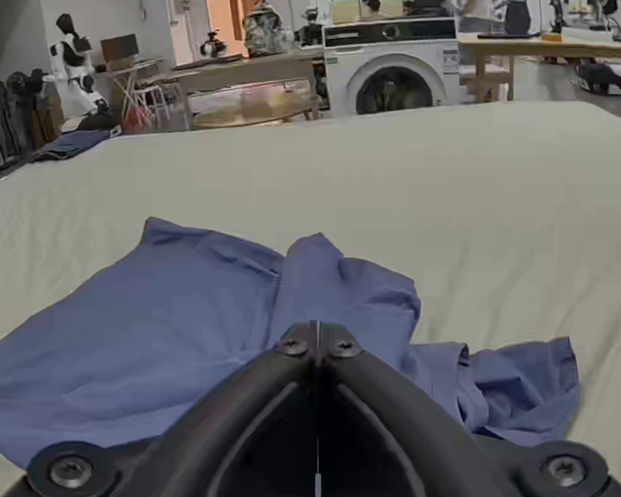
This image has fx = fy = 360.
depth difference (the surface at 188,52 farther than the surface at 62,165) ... 183.2 inches
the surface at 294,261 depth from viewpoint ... 17.8 inches
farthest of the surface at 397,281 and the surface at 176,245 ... the surface at 176,245
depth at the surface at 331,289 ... 15.9 inches
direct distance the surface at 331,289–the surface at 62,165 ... 40.9 inches
